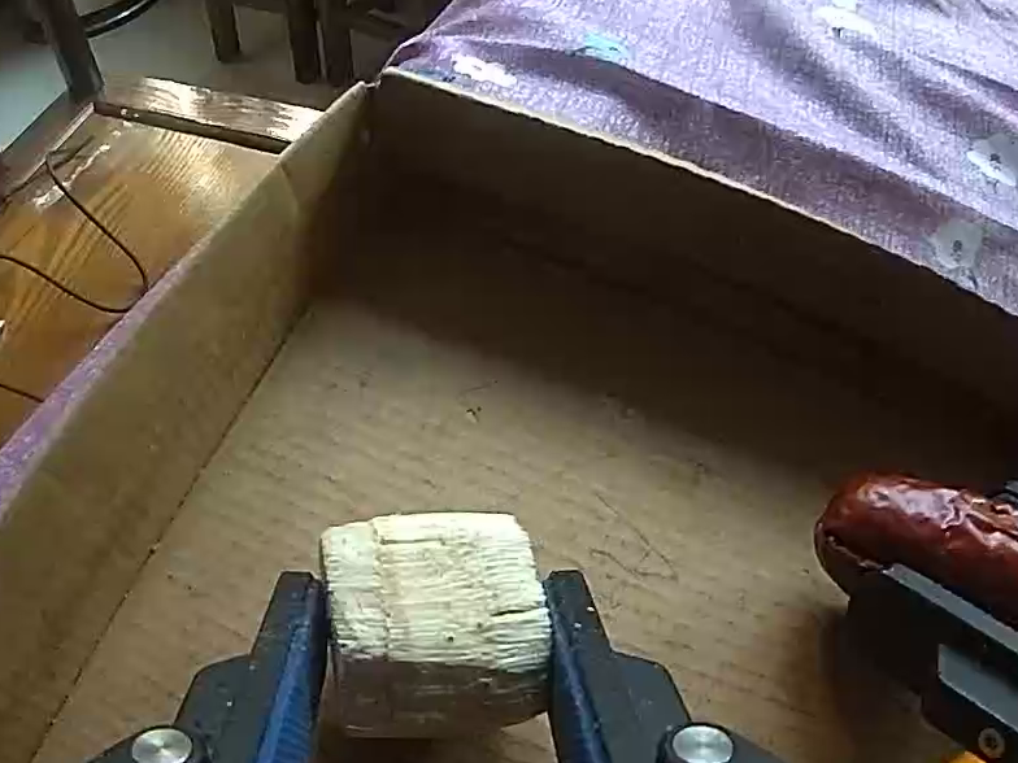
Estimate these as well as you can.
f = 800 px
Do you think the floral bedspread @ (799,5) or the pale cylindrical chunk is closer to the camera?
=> the pale cylindrical chunk
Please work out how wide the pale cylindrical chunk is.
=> approx. 30 millimetres
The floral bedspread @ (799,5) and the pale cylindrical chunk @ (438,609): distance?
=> approx. 287 millimetres
